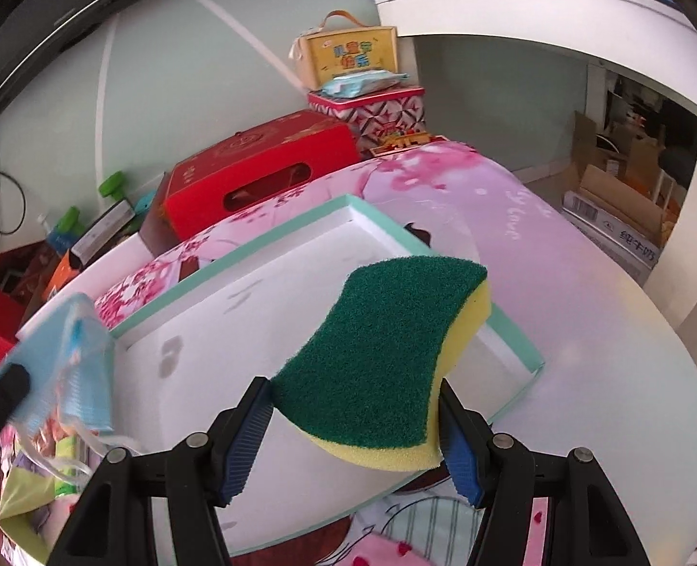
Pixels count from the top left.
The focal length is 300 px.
<question>The surface at 139,100 and the surface at 571,239: which is further from the camera?</question>
<answer>The surface at 139,100.</answer>
<question>The surface at 461,129 and the surface at 390,499: which is further from the camera?</question>
<answer>The surface at 461,129.</answer>
<question>The surface at 586,410 and the surface at 224,283: which is further from the camera?</question>
<answer>The surface at 224,283.</answer>
<question>I want to know how far the surface at 533,372 is from the camera. Round it.</question>
<answer>13 centimeters.</answer>
<question>Distance between the surface at 533,372 and the surface at 139,100 please
Round it.</question>
<answer>77 centimeters.</answer>
